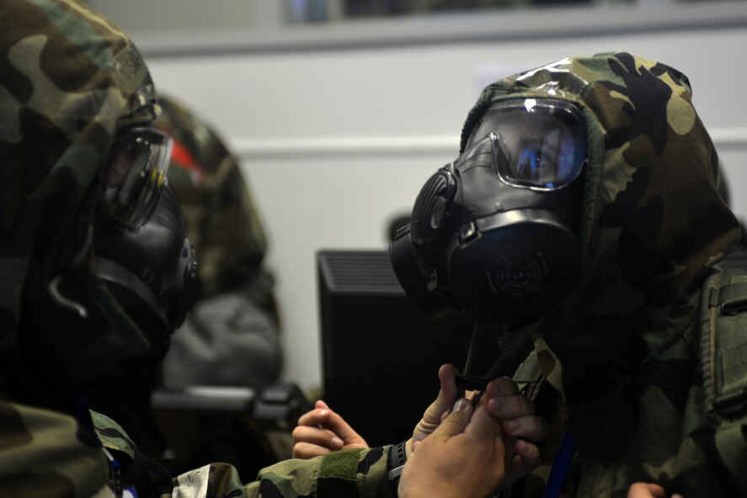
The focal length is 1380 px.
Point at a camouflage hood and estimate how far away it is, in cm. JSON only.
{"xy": [626, 222], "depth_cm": 137.1}
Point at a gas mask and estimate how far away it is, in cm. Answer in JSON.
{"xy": [144, 237], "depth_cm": 140.8}
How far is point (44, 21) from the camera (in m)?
1.330
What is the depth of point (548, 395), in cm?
147.3
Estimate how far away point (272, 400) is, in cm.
167.7
